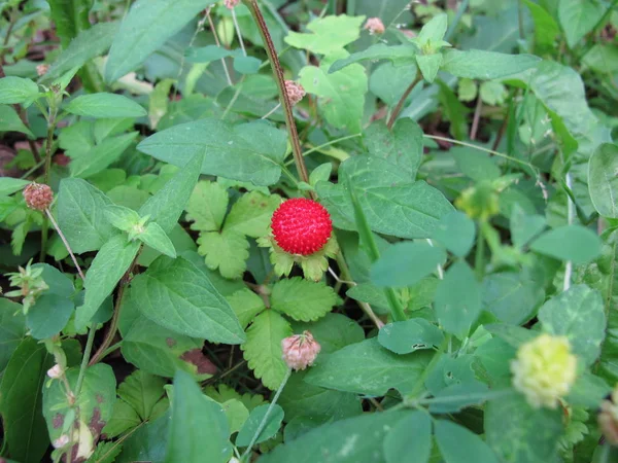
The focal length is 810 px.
Order the red strawberry and the yellow-green flower bud at column 544, row 370 by distance to the camera: which is closest?

yellow-green flower bud

Estimate the physical length of the green leaf at column 224, row 148 from the picture. Use inches. Just the number.

1.2

Does the yellow-green flower bud at column 544, row 370 surpass 0.9 inches in width?

no

Could you tell me the width of the green leaf at column 224, row 148, in inches? Just the number.

0.5

How wide must the gripper open to fit around the red strawberry, in inches? Just the number.

0.5

the depth at the green sepal under berry, in inches? Just the number.

7.0

